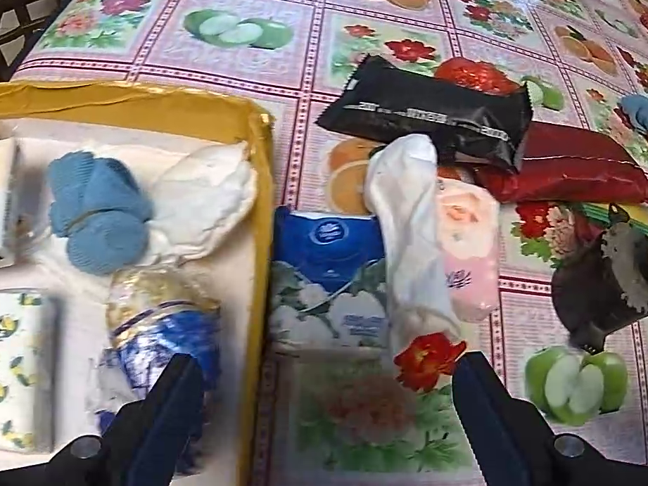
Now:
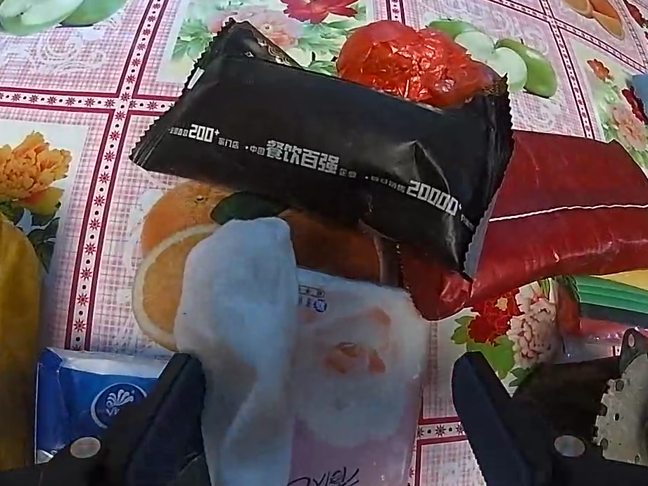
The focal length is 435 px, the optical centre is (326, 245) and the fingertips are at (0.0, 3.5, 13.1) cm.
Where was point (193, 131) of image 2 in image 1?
[361, 106]
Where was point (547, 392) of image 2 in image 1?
[574, 261]
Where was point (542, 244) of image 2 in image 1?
[556, 171]
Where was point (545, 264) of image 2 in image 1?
[560, 180]
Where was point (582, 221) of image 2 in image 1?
[580, 163]
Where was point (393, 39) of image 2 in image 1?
[464, 66]
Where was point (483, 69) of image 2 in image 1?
[514, 84]
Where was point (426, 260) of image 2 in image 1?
[492, 173]
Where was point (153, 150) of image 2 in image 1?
[333, 117]
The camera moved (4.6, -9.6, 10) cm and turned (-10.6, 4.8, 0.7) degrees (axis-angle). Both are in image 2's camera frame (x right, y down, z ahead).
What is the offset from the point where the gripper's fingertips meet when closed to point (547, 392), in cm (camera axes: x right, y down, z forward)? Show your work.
Same point in image 1: (574, 261)
Lens distortion: too large to triangulate
Depth by eye ≈ 14.9 cm
Right of the camera ≈ 8.7 cm
Down from the camera ≈ 5.8 cm
From the fingertips = (right, down, depth) − fingertips = (8.7, 5.8, 14.9) − (0.0, 3.5, 13.1) = (8.7, 2.3, 1.8) cm
Would closing now pinch that exact spot? no
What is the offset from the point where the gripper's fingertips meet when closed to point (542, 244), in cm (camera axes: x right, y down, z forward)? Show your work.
Same point in image 1: (556, 171)
Lens distortion: too large to triangulate
Depth by eye ≈ 14.7 cm
Right of the camera ≈ 8.0 cm
Down from the camera ≈ 0.0 cm
From the fingertips = (right, down, depth) − fingertips = (8.0, 0.0, 14.7) − (0.0, 3.5, 13.1) = (8.0, -3.5, 1.6) cm
Would closing now pinch that exact spot? no
